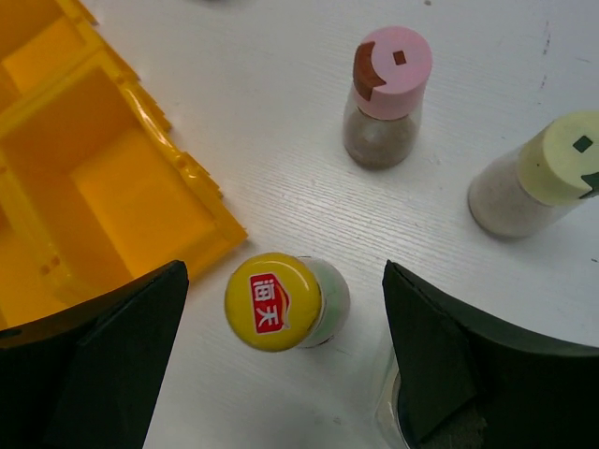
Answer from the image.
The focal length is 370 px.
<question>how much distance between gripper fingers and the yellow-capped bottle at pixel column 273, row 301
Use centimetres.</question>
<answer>About 3.1 cm</answer>
